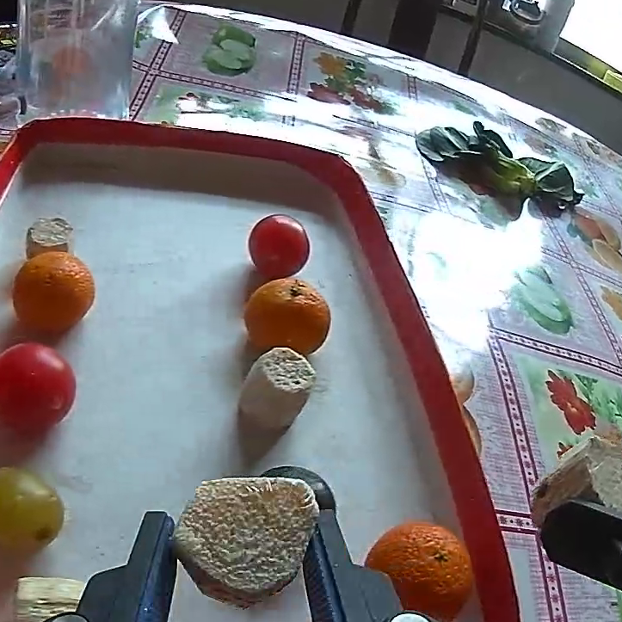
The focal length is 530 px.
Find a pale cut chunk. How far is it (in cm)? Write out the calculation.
Position in the image: (280, 382)
Endpoints: (258, 424), (295, 351)
Apparent size = √((295 − 258)² + (424 − 351)²) = 82 px
Physical size ≈ 3.0 cm
Depth = focal length × physical size / apparent size = 530 × 3.0 / 82 = 19.4 cm
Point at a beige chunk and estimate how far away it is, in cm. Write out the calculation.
Position in the image: (242, 538)
Endpoints: (181, 517), (303, 553)
Apparent size = √((303 − 181)² + (553 − 517)²) = 127 px
Physical size ≈ 2.6 cm
Depth = focal length × physical size / apparent size = 530 × 2.6 / 127 = 10.9 cm
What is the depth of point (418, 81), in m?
0.472
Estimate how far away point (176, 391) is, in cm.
20.6
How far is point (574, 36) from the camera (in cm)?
123.5
